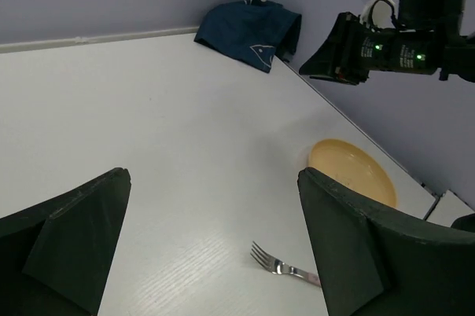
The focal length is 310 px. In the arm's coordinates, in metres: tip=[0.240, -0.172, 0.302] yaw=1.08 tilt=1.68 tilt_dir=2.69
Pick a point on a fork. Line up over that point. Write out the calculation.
Fork: pixel (269, 262)
Going straight down, the gripper lands: below the image
Offset right in the image ~ 0.172 m
Offset up in the image ~ 0.100 m
Image right, in the arm's axes = (cos(yaw), sin(yaw)) = (cos(1.08), sin(1.08)) = (0.471, 0.882)
Image up, in the arm's axes = (-sin(yaw), cos(yaw)) = (-0.882, 0.471)
Move = offset right * image right + offset up * image up = 0.172 * (0.471, 0.882) + 0.100 * (-0.882, 0.471) = (-0.007, 0.199) m
New position = tip + move = (0.240, -0.172) + (-0.007, 0.199) = (0.233, 0.027) m
Distance to move = sqrt((-0.007)**2 + 0.199**2) = 0.199 m
Lined up before moving (within 0.02 m)? 0.199 >= 0.02, so no
